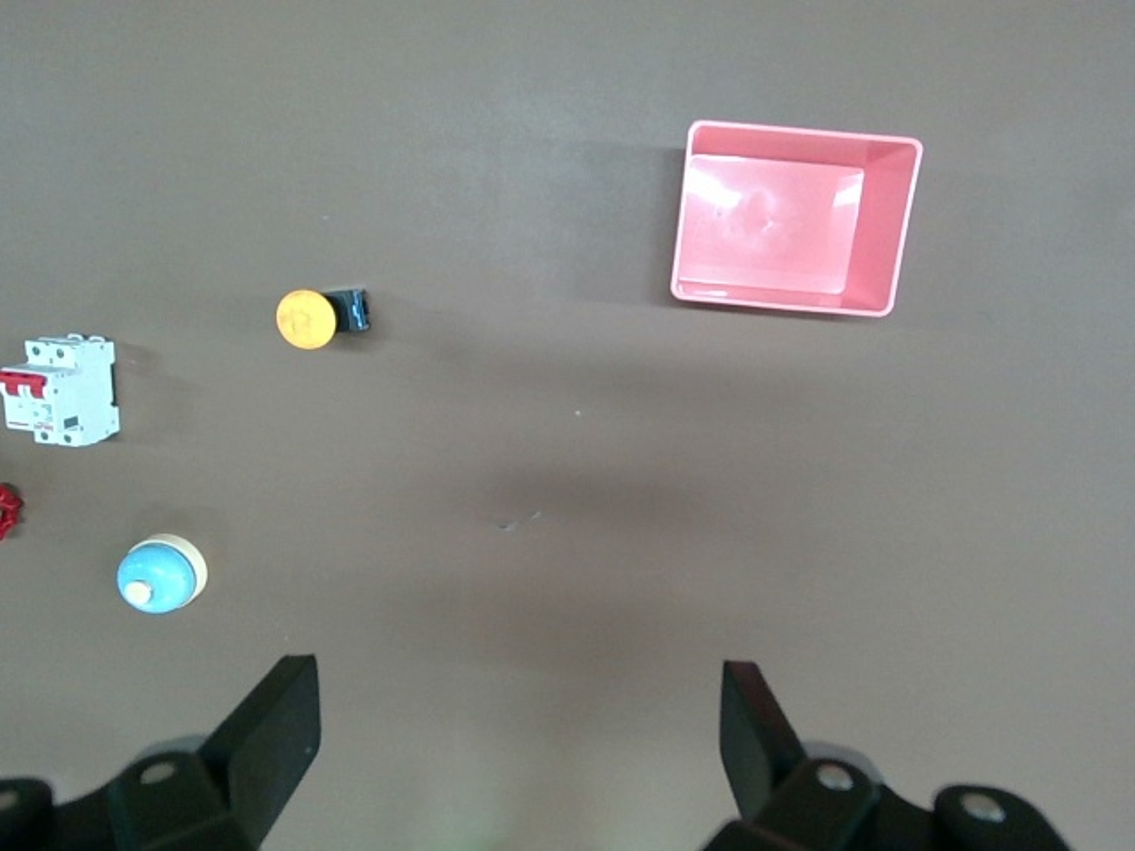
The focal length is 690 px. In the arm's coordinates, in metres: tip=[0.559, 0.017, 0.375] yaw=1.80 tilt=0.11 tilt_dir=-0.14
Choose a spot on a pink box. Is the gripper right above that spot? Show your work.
Pink box: pixel (793, 217)
Spot straight below the gripper: (572, 397)
Error right in the picture ≈ 0.162 m
Error up in the picture ≈ 0.134 m
Picture right, in the arm's axes = (cos(yaw), sin(yaw)) = (cos(1.80), sin(1.80)) = (-0.227, 0.974)
Picture up, in the arm's axes = (-sin(yaw), cos(yaw)) = (-0.974, -0.227)
Move = error right · picture right + error up · picture up = 0.162 · (-0.227, 0.974) + 0.134 · (-0.974, -0.227) = (-0.167, 0.127) m
Goal = tip + move = (0.559, 0.017) + (-0.167, 0.127) = (0.392, 0.144) m
Distance to move = √((-0.167)² + 0.127²) = 0.210 m
Lined up (within 0.02 m)? 0.210 ≥ 0.02, so no
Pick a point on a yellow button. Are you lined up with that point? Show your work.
Yellow button: pixel (305, 314)
Spot straight below the gripper: (572, 397)
Error right in the picture ≈ -0.172 m
Error up in the picture ≈ 0.070 m
Picture right, in the arm's axes = (cos(yaw), sin(yaw)) = (cos(1.80), sin(1.80)) = (-0.227, 0.974)
Picture up, in the arm's axes = (-sin(yaw), cos(yaw)) = (-0.974, -0.227)
Move = error right · picture right + error up · picture up = -0.172 · (-0.227, 0.974) + 0.070 · (-0.974, -0.227) = (-0.029, -0.183) m
Goal = tip + move = (0.559, 0.017) + (-0.029, -0.183) = (0.530, -0.166) m
Distance to move = √((-0.029)² + (-0.183)²) = 0.185 m
Lined up (within 0.02 m)? 0.185 ≥ 0.02, so no
